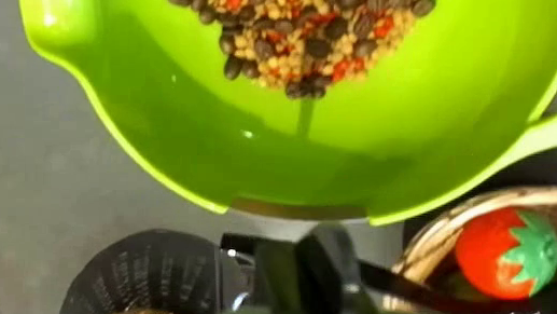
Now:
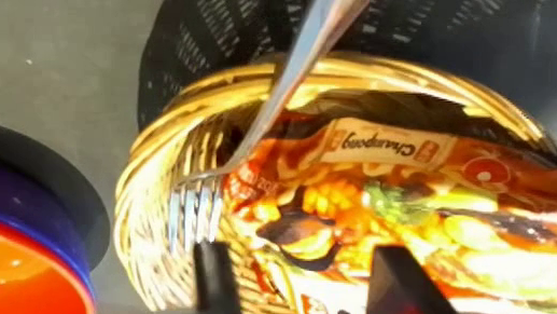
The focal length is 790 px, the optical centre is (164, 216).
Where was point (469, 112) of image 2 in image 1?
out of view
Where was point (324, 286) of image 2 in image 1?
out of view
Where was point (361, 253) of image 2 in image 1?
out of view
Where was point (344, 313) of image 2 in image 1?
out of view
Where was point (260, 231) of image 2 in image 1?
out of view
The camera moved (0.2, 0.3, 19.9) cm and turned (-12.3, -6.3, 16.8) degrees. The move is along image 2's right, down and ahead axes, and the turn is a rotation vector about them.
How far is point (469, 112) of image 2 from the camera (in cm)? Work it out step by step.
In image 1: out of view, so can't triangulate
Estimated depth ≈ 26.6 cm
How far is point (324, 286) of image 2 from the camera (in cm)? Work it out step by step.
In image 1: out of view, so can't triangulate
Estimated depth ≈ 32.3 cm
